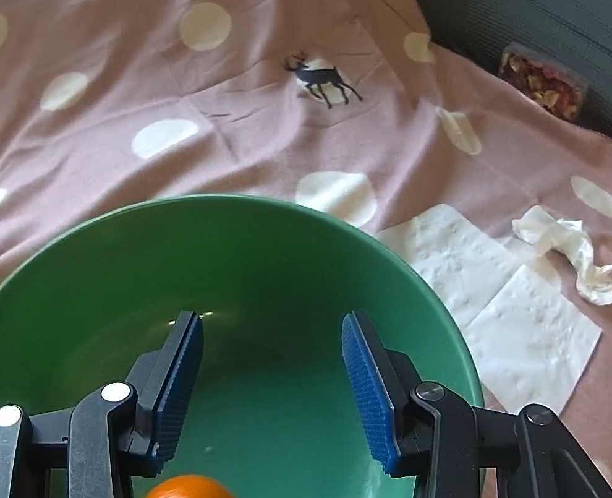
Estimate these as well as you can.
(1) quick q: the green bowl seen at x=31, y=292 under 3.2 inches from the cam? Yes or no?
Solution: No.
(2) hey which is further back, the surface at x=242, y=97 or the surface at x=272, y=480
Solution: The surface at x=242, y=97.
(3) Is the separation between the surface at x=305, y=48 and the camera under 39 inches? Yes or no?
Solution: Yes.
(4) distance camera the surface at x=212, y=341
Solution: 7.9 inches.
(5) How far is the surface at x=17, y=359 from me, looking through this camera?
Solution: 5.4 inches.
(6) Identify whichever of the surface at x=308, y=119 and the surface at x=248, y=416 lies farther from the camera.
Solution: The surface at x=308, y=119.
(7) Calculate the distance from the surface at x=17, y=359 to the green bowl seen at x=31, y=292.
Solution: 1.3 inches.
